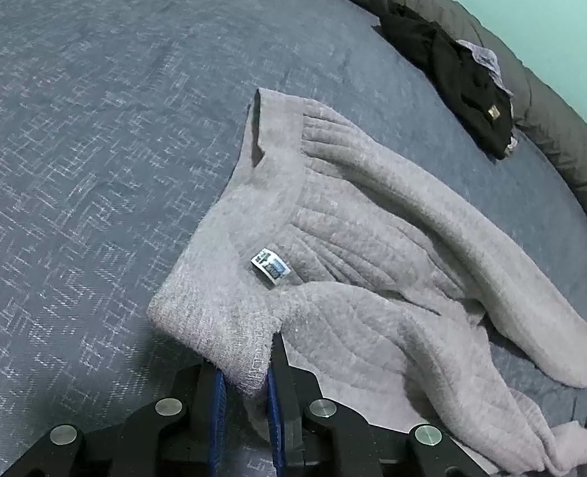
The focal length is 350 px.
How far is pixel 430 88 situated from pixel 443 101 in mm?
36

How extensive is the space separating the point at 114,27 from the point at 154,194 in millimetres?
240

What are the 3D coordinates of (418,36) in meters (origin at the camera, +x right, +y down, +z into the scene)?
(0.283, -0.430, 0.618)

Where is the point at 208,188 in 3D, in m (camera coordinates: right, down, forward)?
(-0.063, -0.038, 0.252)

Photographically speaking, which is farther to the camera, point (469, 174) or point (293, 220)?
point (469, 174)

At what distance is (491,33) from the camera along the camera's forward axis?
0.827m

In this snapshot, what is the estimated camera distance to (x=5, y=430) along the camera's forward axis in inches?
4.36

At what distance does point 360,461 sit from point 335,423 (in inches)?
0.53

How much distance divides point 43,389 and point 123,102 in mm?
230

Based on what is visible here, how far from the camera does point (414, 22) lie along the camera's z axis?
2.027 ft

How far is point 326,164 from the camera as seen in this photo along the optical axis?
0.284 meters

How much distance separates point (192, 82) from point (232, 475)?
329 millimetres

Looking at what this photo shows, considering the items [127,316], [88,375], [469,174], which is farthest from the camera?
[469,174]

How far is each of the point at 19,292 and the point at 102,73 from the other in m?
0.213

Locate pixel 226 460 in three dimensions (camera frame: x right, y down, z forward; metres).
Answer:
(-0.035, 0.129, 0.168)

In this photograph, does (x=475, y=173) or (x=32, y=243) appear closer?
(x=32, y=243)

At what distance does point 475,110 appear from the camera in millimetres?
607

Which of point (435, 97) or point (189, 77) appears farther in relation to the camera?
point (435, 97)

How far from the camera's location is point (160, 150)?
247 millimetres

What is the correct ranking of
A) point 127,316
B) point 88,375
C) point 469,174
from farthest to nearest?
point 469,174 → point 127,316 → point 88,375

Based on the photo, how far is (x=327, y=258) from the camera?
0.794 feet

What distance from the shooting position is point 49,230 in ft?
0.573

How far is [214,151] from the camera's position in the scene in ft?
0.894
